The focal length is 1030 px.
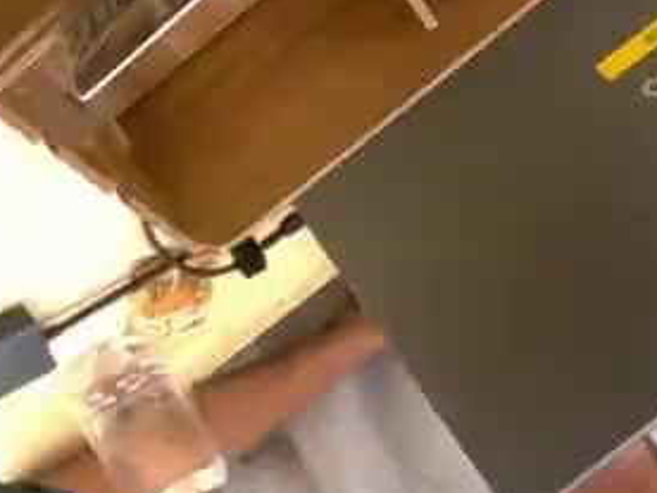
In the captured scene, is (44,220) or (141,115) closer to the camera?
(141,115)

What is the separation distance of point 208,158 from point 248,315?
34.8cm

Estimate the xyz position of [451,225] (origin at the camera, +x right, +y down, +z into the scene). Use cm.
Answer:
(5.3, -0.9, 43.7)

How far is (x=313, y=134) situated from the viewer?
0.322 metres

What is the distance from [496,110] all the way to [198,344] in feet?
0.934

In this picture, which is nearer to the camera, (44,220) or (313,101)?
(313,101)

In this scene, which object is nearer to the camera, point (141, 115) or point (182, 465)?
point (141, 115)

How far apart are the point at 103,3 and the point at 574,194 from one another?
0.706ft

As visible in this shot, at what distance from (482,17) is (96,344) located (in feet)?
1.160

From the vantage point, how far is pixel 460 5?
0.316 meters

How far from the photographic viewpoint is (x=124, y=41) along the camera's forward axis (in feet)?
0.828

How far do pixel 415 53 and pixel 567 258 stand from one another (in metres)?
0.126

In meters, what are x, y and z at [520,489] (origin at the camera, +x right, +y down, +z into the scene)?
(0.069, 0.087, 0.359)

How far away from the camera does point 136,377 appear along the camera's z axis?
0.598 metres

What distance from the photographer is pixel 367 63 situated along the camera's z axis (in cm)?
32.2

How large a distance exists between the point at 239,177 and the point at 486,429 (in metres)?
0.134

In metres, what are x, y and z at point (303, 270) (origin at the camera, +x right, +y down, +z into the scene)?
(-0.013, 0.016, 0.668)

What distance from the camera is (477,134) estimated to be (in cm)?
45.6

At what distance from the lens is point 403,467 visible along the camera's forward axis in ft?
2.347

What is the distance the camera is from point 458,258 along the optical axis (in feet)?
1.399

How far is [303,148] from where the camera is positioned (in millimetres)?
321
